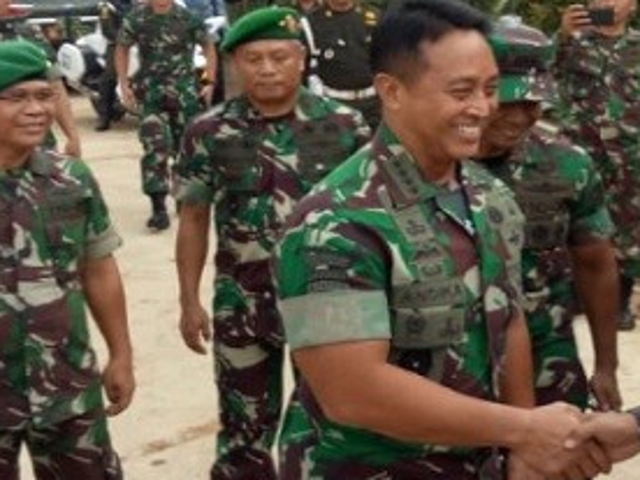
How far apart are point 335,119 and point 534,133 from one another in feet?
2.17

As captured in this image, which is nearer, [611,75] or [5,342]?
[5,342]

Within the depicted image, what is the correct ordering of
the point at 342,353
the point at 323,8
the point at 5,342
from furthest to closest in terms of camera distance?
the point at 323,8 > the point at 5,342 > the point at 342,353

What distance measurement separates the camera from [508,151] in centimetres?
336

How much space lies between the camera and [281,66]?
374 centimetres

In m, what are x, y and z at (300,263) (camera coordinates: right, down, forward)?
(-0.03, 0.04, 2.14)

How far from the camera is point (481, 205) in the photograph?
2.37 meters

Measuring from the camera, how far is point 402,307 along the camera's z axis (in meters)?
2.18

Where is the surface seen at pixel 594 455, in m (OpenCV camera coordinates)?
(0.52, 0.40, 2.27)

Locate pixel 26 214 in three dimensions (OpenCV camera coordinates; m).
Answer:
(-0.72, -0.06, 3.15)

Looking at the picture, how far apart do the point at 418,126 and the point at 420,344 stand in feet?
1.32

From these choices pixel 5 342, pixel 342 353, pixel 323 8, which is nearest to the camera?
pixel 342 353

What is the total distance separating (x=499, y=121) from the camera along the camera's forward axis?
3306 mm

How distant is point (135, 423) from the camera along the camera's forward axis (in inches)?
206

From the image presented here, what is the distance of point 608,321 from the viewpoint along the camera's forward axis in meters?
3.44

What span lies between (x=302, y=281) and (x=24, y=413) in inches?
49.3

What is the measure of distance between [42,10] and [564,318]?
1169 centimetres

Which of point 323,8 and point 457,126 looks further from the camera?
point 323,8

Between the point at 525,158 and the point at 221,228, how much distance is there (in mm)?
1021

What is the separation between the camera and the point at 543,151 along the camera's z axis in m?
3.35

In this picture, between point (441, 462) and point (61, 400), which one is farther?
point (61, 400)

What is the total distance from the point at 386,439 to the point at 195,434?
291cm

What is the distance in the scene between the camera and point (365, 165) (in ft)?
7.43
